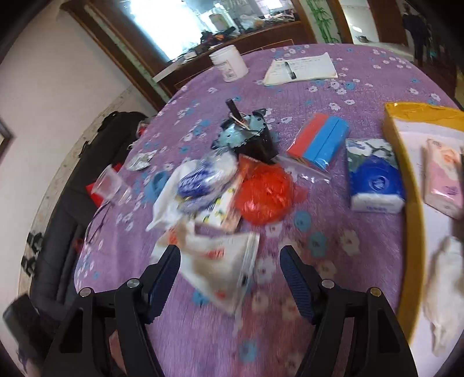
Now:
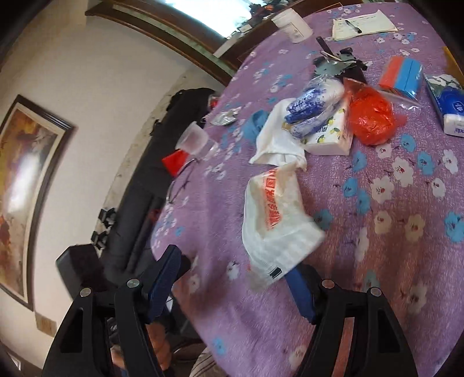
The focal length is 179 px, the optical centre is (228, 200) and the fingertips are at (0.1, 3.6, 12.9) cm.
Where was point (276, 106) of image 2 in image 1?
[175, 171]
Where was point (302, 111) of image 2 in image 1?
[189, 191]
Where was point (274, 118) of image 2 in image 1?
[171, 186]
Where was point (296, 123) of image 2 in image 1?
[186, 199]
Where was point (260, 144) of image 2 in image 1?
[156, 212]
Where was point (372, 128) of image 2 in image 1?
[258, 214]
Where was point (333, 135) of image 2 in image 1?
[217, 218]
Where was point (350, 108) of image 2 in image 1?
[242, 186]
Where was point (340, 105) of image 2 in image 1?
[230, 184]
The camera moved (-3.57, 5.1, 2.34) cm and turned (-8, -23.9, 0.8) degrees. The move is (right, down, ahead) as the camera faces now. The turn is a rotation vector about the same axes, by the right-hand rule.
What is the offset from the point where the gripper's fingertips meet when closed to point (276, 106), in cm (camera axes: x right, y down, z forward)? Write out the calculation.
In image 1: (175, 171)
Lens distortion: too large to triangulate
Depth ≈ 19.7 cm
Right of the camera ≈ 6.1 cm
Down from the camera ≈ -11.9 cm
Offset = (right, down, depth) − fingertips = (6.1, -11.9, 19.7) − (0.1, 3.6, 12.9) = (6.0, -15.5, 6.8) cm
Between the fingers? no
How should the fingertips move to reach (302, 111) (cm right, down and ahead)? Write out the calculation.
In image 1: (189, 191)
Lens distortion: too large to triangulate
Depth ≈ 14.1 cm
Right of the camera ≈ 6.9 cm
Down from the camera ≈ -8.3 cm
Offset = (right, down, depth) − fingertips = (6.9, -8.3, 14.1) − (0.1, 3.6, 12.9) = (6.8, -11.9, 1.2) cm
Between the fingers? no
